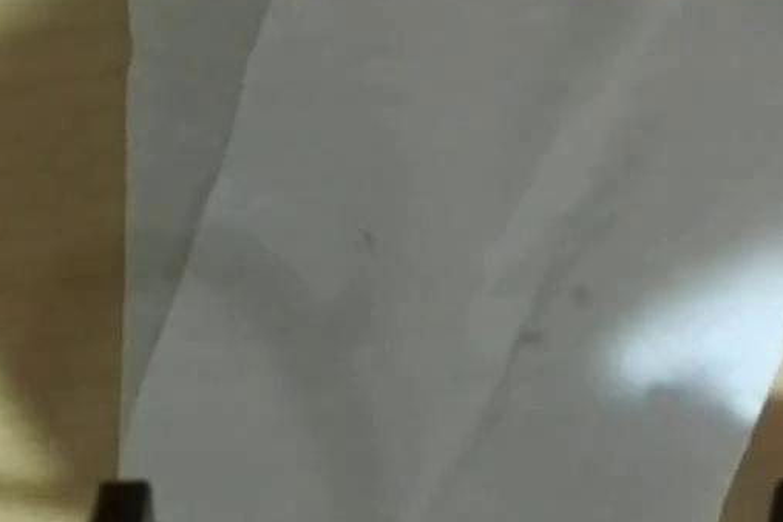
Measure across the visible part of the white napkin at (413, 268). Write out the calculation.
Actual size ≈ 14.0 cm
Endpoints: (131, 191), (776, 368)
Size in the image = √((776 - 131)² + (368 - 191)²) = 669 px
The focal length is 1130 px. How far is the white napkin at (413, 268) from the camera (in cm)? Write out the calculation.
Depth = focal length × actual size / size in the image = 1130 × 14.0 / 669 = 23.6 cm
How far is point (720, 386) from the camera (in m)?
0.24
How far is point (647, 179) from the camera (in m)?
0.22
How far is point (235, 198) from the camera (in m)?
0.24
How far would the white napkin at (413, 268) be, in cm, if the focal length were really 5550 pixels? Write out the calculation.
Depth = focal length × actual size / size in the image = 5550 × 14.0 / 669 = 116.1 cm
